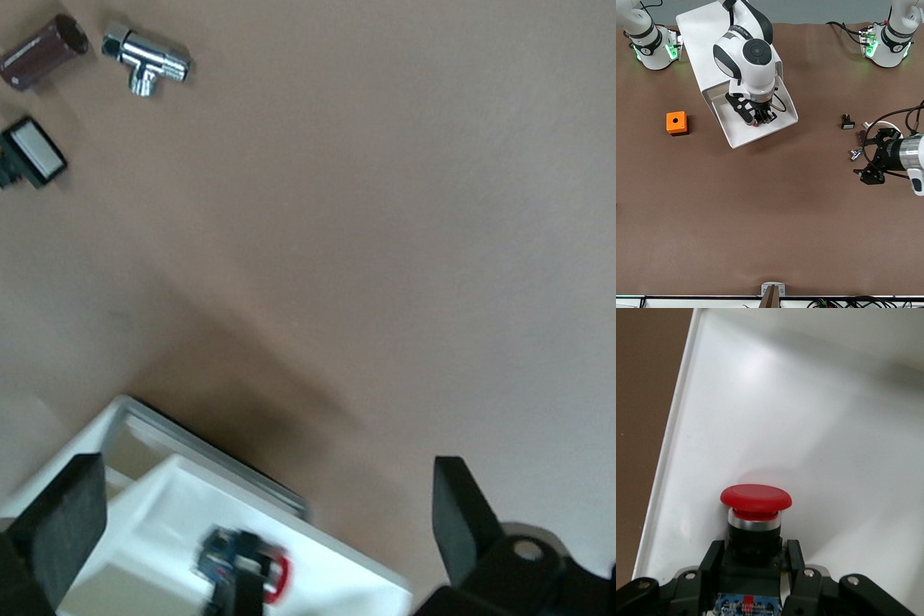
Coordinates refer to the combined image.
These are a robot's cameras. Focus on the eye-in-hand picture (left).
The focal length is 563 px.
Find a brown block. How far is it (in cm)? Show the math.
Pixel: (42, 52)
Edges: (3, 78), (80, 27)
Size in the image = √((80 − 3)² + (78 − 27)²) = 92 px
Actual size ≈ 6.7 cm
Distance = focal length × actual size / size in the image = 563 × 6.7 / 92 = 41.0 cm
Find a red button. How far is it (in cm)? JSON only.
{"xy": [283, 575], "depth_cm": 47.3}
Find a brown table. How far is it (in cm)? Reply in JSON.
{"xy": [445, 211], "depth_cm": 44.3}
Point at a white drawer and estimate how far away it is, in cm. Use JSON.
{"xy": [162, 501], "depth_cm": 45.2}
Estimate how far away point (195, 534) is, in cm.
47.9
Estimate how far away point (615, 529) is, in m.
0.654
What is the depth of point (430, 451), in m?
0.614
